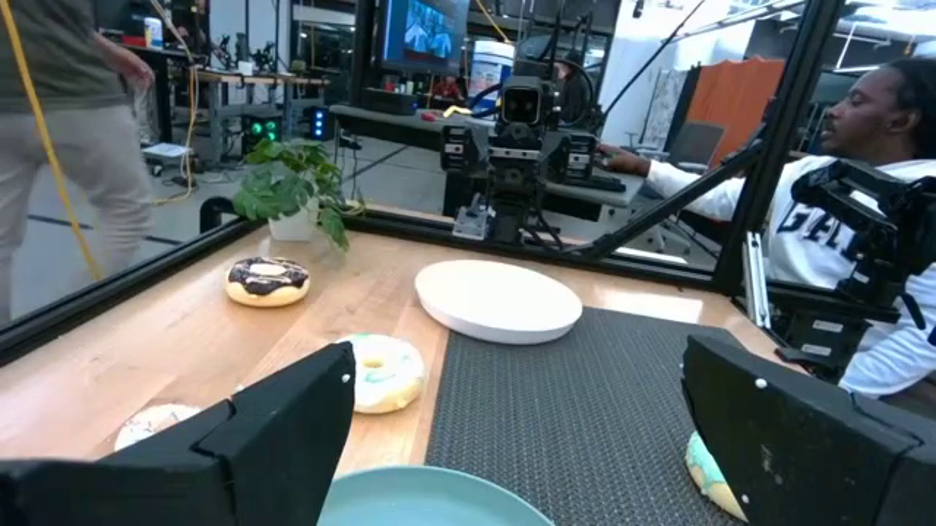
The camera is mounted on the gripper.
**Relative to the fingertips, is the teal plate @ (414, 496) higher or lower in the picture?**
lower

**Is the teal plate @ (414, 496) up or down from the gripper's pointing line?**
down

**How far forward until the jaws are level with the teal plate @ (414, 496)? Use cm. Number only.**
12.1

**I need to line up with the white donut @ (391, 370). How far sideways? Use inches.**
3.0 to the left

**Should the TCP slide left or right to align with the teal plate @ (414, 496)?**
left

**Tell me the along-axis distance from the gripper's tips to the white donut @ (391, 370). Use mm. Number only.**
232

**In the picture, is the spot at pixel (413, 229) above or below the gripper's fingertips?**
above

